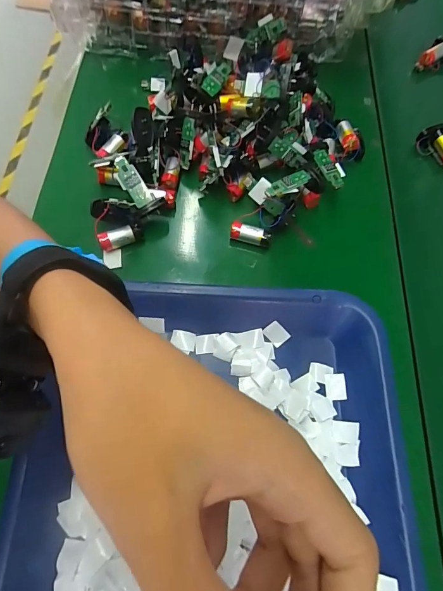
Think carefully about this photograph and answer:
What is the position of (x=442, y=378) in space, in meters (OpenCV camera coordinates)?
(0.227, 0.085, 0.362)

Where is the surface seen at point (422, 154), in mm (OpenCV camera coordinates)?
(222, -155, 399)

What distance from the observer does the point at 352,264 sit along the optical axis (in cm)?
36.9

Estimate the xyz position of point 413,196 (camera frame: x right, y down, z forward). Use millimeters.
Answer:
(205, -105, 383)

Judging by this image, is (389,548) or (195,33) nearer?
(389,548)

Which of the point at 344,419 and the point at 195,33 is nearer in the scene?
the point at 344,419

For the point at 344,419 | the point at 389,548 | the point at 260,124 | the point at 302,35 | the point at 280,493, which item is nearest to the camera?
the point at 280,493

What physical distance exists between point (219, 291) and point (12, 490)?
0.607 ft

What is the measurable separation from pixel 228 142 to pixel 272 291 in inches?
5.98

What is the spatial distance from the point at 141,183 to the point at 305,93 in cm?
19.3

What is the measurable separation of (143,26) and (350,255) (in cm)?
33.1

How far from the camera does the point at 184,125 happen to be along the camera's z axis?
338 mm

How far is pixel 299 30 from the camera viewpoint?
1.304 ft

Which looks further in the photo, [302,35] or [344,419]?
[302,35]

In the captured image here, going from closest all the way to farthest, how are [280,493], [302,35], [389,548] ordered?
[280,493], [389,548], [302,35]

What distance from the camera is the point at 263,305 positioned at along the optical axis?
28.4 cm

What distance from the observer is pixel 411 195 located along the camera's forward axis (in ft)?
1.259

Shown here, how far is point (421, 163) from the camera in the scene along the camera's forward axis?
1.310ft

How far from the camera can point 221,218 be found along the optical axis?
35.1 centimetres

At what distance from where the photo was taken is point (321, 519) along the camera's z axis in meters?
0.107

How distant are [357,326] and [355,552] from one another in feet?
0.605

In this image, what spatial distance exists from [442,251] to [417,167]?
4.20 inches

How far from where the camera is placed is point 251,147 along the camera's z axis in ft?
1.134
